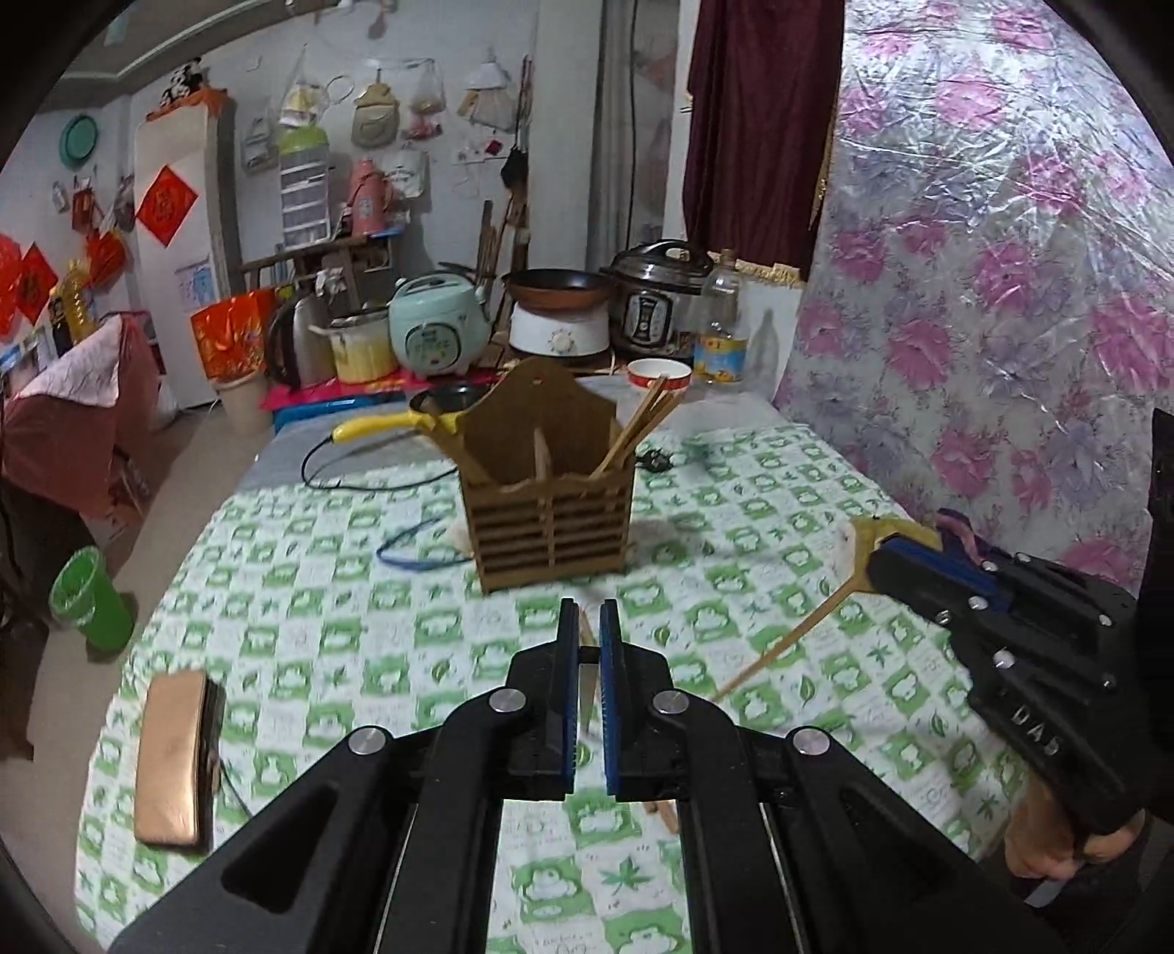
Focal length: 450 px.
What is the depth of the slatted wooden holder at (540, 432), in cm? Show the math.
True size ≈ 19.9 cm
Edge pixels: (529, 359), (564, 577)
Apparent size = √((564 − 529)² + (577 − 359)²) = 221 px
Distance from the camera = focal length × true size / apparent size = 450 × 19.9 / 221 = 40.5 cm
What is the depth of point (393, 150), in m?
1.584
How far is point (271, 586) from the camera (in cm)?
38.8
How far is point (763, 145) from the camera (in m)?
0.691
